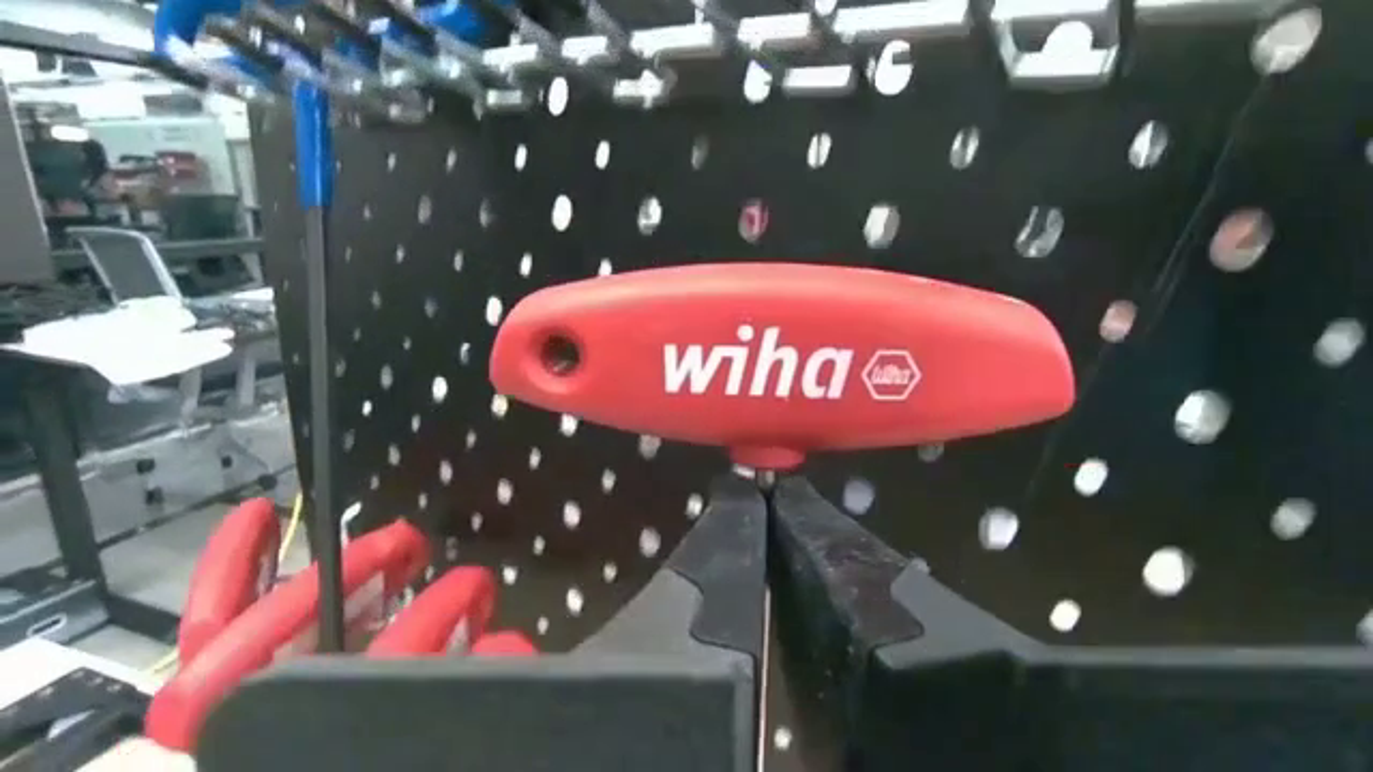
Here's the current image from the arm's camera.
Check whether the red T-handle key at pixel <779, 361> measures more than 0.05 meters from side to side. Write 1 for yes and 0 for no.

0

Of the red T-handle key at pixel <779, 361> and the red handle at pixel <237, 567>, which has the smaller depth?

The red T-handle key is closer to the camera.

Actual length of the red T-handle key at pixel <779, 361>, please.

That's around 7.7 centimeters.

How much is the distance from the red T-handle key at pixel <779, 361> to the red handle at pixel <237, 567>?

The distance is about 16.9 centimeters.

